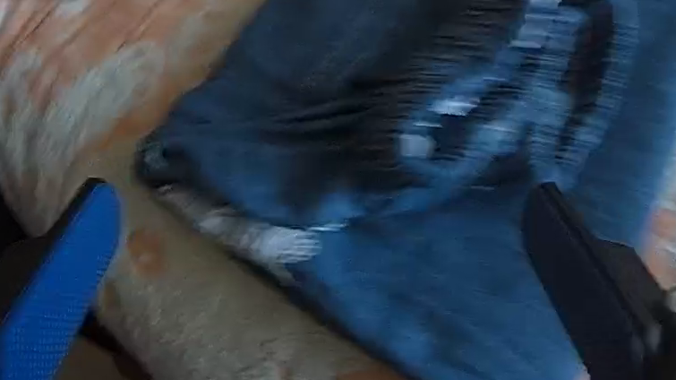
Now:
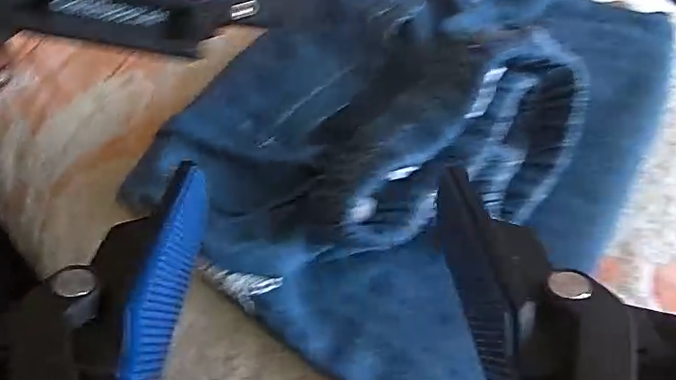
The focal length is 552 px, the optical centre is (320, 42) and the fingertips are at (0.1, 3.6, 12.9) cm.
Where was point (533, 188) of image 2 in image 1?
[585, 130]
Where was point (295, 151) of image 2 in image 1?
[326, 103]
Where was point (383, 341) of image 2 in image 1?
[433, 313]
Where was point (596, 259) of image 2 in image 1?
[652, 212]
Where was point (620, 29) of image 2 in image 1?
out of view
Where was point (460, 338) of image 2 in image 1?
[518, 304]
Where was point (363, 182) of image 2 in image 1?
[407, 129]
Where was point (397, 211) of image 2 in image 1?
[442, 162]
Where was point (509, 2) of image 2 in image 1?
out of view
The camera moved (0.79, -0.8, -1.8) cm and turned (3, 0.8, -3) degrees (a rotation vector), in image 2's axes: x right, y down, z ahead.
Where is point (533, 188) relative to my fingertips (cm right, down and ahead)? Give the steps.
In image 1: (585, 130)
Lens distortion: too large to triangulate
Depth ≈ 20.3 cm
Right of the camera ≈ 8.5 cm
Down from the camera ≈ 5.8 cm
Offset = (right, down, depth) − fingertips = (8.5, 5.8, 20.3) − (0.1, 3.6, 12.9) = (8.4, 2.2, 7.4) cm
Between the fingers? no
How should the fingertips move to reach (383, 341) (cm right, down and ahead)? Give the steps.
In image 1: (433, 313)
Lens distortion: too large to triangulate
Depth ≈ 18.0 cm
Right of the camera ≈ 2.3 cm
Down from the camera ≈ 11.0 cm
Offset = (right, down, depth) − fingertips = (2.3, 11.0, 18.0) − (0.1, 3.6, 12.9) = (2.2, 7.4, 5.1) cm
Between the fingers? no
